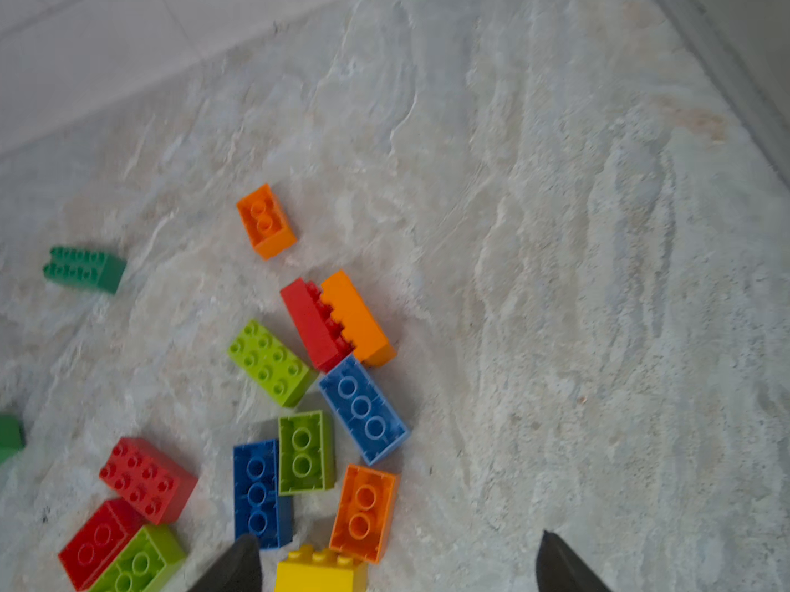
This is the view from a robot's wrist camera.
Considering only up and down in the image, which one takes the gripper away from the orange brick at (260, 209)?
Down
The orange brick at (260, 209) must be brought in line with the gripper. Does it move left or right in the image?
Right
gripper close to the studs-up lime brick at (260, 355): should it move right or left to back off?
Right
